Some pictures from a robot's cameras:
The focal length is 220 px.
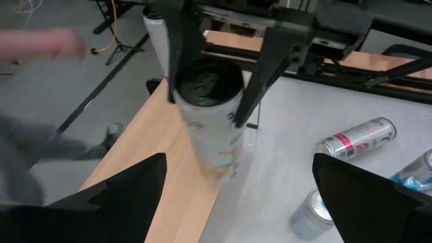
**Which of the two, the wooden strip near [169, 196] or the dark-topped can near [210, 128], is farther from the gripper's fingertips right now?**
The wooden strip.

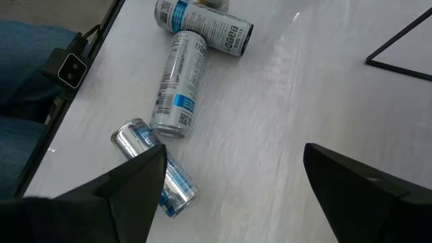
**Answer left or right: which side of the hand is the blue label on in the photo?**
Left.

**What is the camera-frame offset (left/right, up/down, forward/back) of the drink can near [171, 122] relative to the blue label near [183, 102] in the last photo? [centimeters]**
Left: 1.5 cm / down: 2.8 cm / back: 1.1 cm.

